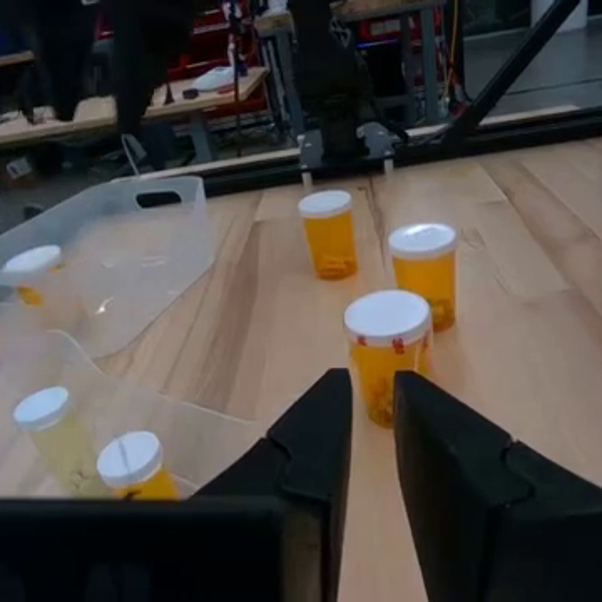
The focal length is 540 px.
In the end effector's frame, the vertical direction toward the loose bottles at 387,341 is down.
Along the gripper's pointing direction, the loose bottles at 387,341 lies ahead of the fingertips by 15.6 cm.
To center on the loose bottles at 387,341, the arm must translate right.
